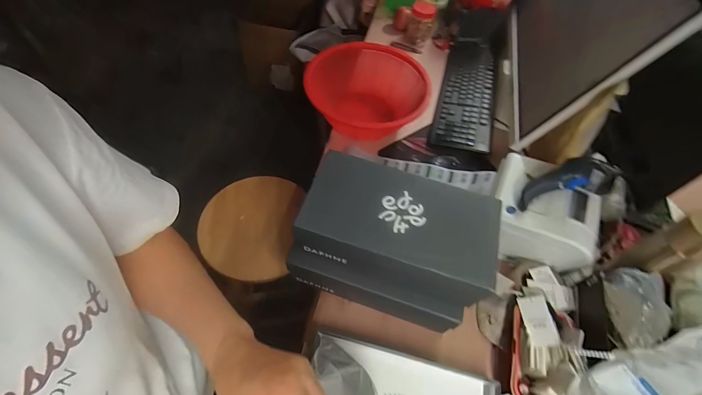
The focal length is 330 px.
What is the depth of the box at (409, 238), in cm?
53.5
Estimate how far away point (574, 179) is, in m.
0.575
